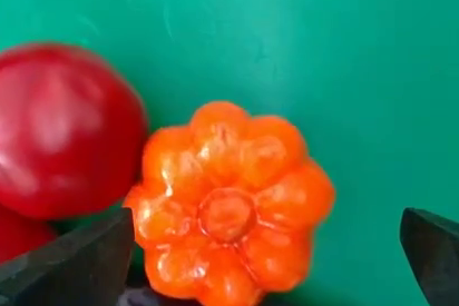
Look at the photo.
What tool-frame translation puts the tip on the red fruit at (49, 125)?
7.4 cm to the left, 2.5 cm up and 2.2 cm forward in the gripper frame.

I need to center on the orange pumpkin toy at (230, 201). Shift left or right?
The orange pumpkin toy at (230, 201)? left.

Along the gripper's pointing direction, how far is the fingertip plane from the orange pumpkin toy at (230, 201)?
Roughly 2.3 cm.

